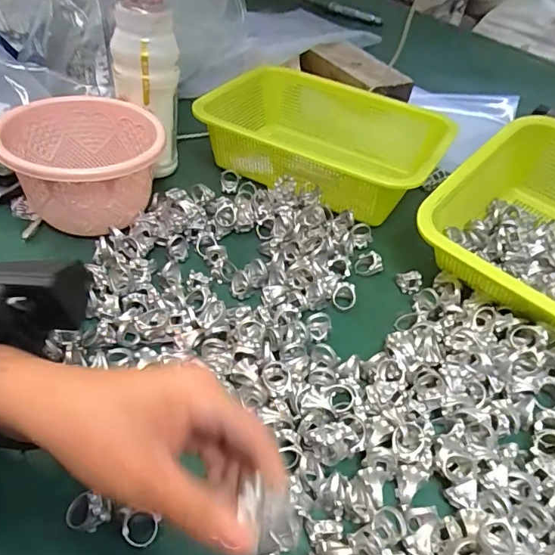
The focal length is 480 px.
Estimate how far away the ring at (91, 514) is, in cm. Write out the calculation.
Opposite edges: (65, 513), (112, 513)
True span ≈ 2.8 cm
Span in the image = 112 − 65 = 47 px
Depth = focal length × true span ÷ span in the image = 480 × 2.8 ÷ 47 = 28.6 cm
